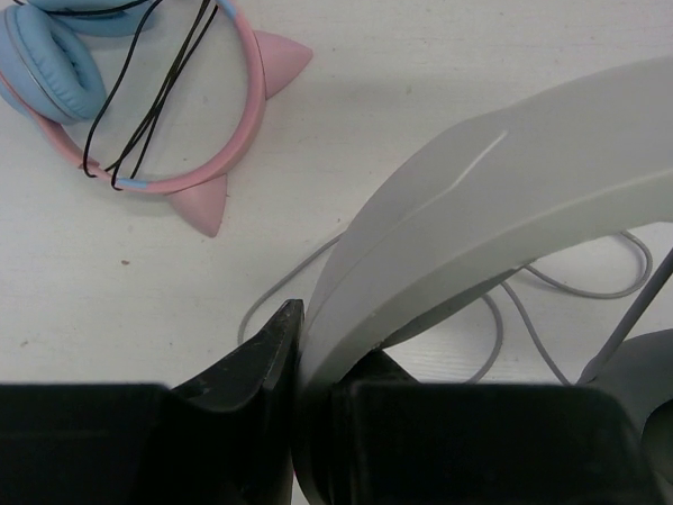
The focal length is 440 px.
### Looking at this photo, is the white headband at (524, 179) or the blue-and-pink cat-ear headset at (153, 100) farther from where the picture was taken? Use a full sentence.
Of the white headband at (524, 179) and the blue-and-pink cat-ear headset at (153, 100), the camera is farther from the blue-and-pink cat-ear headset.

### Which has more distance from the camera: the point at (638, 172) or the point at (396, 17)? Use a full sentence.
When the point at (396, 17) and the point at (638, 172) are compared by camera distance, the farther is the point at (396, 17).

### please estimate depth for the point at (402, 246)
Use mm. Use a full sentence.
Seen from the camera, the point at (402, 246) lies at a depth of 73 mm.

### Which sits in front relative to the camera, the point at (139, 143) or the point at (600, 120)? Use a full sentence.
Comparing how far the point at (139, 143) and the point at (600, 120) are from the camera, the nearer is the point at (600, 120).

### Give me the depth of the point at (616, 494). Use mm. Use a full sentence.
Looking through the camera, the point at (616, 494) is about 29 mm away.

### What distance is the point at (2, 127) from the camera at? Use mm. Use a full sentence.
Along the camera's viewing axis, the point at (2, 127) is 382 mm out.

